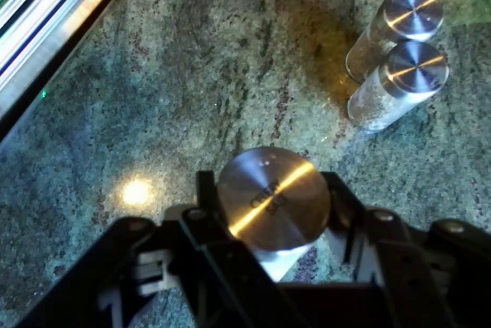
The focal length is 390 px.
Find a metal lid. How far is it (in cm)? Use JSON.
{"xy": [274, 195], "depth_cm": 14.4}
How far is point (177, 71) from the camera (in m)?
0.387
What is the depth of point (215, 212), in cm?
12.9
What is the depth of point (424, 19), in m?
0.291
